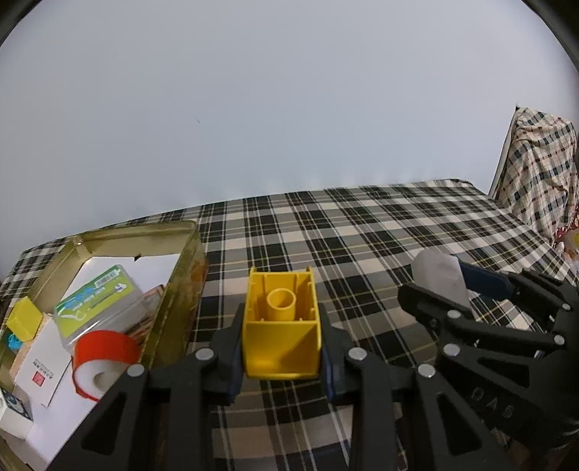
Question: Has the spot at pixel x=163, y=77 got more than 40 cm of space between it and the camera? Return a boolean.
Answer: False

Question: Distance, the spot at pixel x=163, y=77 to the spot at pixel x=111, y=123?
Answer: About 10.6 cm

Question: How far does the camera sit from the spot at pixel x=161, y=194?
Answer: About 34.0 cm

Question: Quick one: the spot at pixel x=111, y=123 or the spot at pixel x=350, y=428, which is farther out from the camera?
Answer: The spot at pixel x=111, y=123

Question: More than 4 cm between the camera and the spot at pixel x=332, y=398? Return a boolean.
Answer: True

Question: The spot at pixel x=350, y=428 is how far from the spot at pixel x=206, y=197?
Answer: About 36.5 cm

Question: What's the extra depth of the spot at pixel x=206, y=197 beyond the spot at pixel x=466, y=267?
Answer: About 22.2 cm

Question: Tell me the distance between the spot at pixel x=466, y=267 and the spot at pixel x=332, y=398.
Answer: About 15.3 cm

